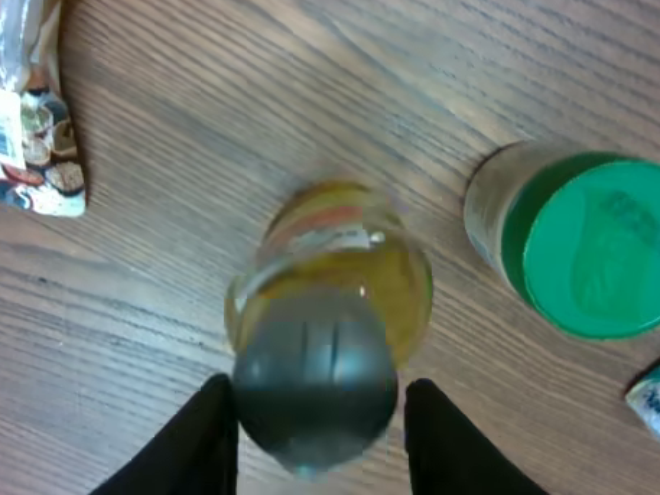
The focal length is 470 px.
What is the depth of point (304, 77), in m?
0.226
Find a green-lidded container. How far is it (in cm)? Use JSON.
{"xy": [588, 221], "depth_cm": 15.8}
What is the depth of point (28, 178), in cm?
22.5
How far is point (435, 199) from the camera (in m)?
0.241
